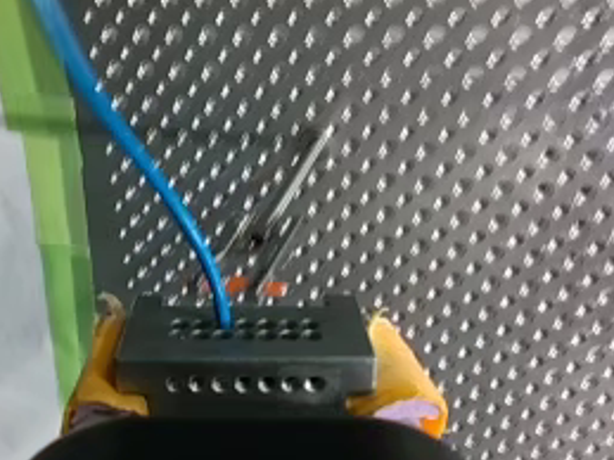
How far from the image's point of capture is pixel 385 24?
14.51 inches

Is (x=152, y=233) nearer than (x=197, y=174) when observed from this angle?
No

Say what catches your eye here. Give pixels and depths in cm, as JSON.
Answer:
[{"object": "black connector", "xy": [285, 337], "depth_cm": 11.9}]

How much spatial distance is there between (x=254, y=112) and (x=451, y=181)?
4.53 inches

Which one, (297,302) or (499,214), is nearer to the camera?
(499,214)

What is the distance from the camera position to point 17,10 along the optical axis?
410 mm

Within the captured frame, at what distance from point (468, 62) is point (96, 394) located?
0.990 ft

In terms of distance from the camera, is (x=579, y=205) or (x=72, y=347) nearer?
(x=579, y=205)

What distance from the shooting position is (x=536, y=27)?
0.35 m

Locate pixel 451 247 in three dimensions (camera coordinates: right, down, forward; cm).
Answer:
(8.2, 1.0, 42.0)

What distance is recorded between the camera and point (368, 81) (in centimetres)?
38.4

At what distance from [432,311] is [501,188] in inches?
3.42

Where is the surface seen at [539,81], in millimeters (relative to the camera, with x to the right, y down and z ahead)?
(113, -72, 366)

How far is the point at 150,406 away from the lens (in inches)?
4.47

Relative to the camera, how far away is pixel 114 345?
122 millimetres

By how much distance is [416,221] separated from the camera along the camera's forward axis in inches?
16.38

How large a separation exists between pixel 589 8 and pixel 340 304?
0.28 metres

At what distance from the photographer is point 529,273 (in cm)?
41.4
